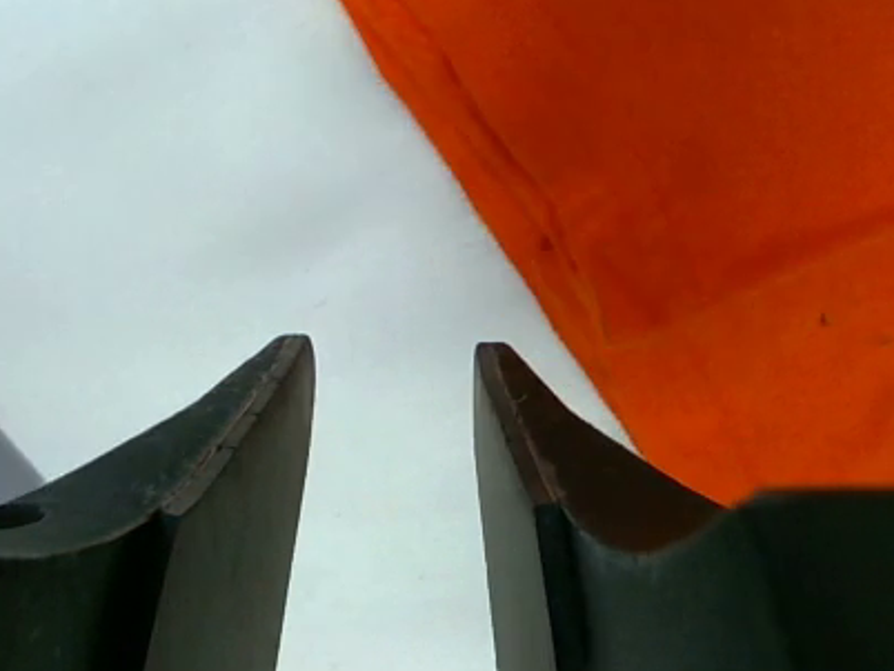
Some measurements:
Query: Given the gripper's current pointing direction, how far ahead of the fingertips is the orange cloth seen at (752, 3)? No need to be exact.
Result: 5 centimeters
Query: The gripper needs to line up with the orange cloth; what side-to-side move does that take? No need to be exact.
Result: right by 6 centimeters
